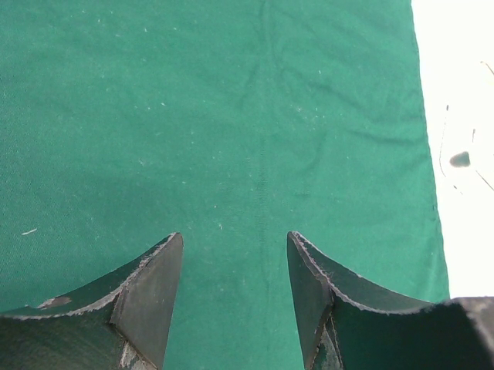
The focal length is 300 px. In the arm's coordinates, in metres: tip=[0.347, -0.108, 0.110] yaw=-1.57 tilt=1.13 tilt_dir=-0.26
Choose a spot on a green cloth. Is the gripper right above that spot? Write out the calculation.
Green cloth: pixel (232, 125)
Going straight down, the gripper lands at: (178, 243)
Error right in the picture ≈ 0.043 m
Error up in the picture ≈ 0.106 m
Picture right, in the arm's axes = (cos(yaw), sin(yaw)) = (cos(-1.57), sin(-1.57)) = (0.001, -1.000)
Picture up, in the arm's axes = (-sin(yaw), cos(yaw)) = (1.000, 0.001)
Move = error right · picture right + error up · picture up = 0.043 · (0.001, -1.000) + 0.106 · (1.000, 0.001) = (0.106, -0.043) m
New position = tip + move = (0.347, -0.108) + (0.106, -0.043) = (0.453, -0.151) m
Distance to move = √(0.106² + (-0.043)²) = 0.114 m
Lined up (within 0.02 m)? 0.114 ≥ 0.02, so no
